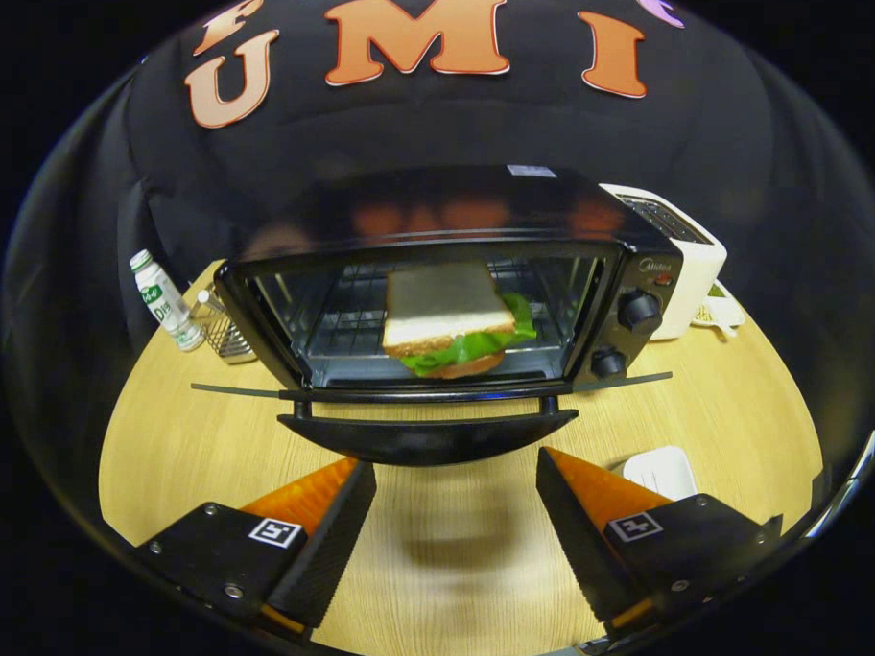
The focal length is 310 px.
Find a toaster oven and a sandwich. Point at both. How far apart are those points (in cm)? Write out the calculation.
Toaster oven: at (529, 220), depth ≈ 18.3 cm
Sandwich: at (456, 323), depth ≈ 22.6 cm
Difference across the image ≈ 8.7 cm
Depth difference = 22.6 - 18.3 = 4.3 cm
Distance = √(difference across the image² + depth difference²) = √(8.7² + 4.3²) = 9.7 cm
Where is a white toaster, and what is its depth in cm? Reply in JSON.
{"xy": [703, 251], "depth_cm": 23.4}
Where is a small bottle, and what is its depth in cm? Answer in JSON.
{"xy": [183, 335], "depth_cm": 34.4}
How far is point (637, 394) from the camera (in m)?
0.298
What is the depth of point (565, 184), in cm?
24.8
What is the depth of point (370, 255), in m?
0.166
